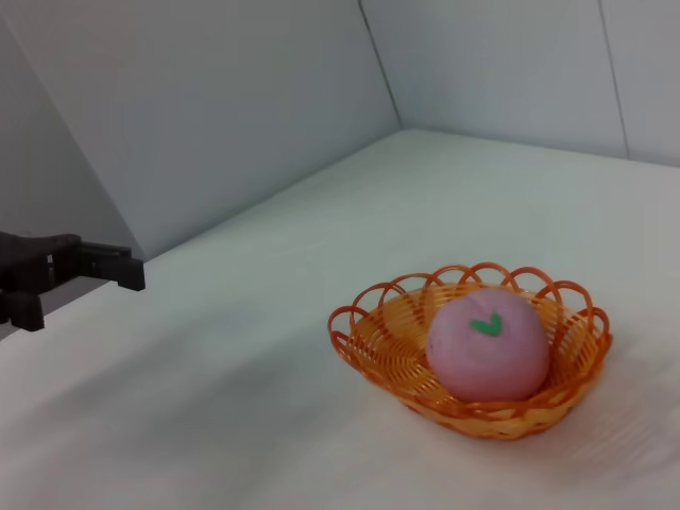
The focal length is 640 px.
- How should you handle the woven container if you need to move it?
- Grip its looped rim gently and keep it level so that what's inside doesn't roll out.
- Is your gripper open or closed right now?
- The gripper looks open, with a gap between its black jaws.
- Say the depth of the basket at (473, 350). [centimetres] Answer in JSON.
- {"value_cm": 34.0}
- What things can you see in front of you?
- I can see an orange woven basket, a round pink object with a green mark on it, a white surface with pale walls, and black gripper jaws at the left edge.
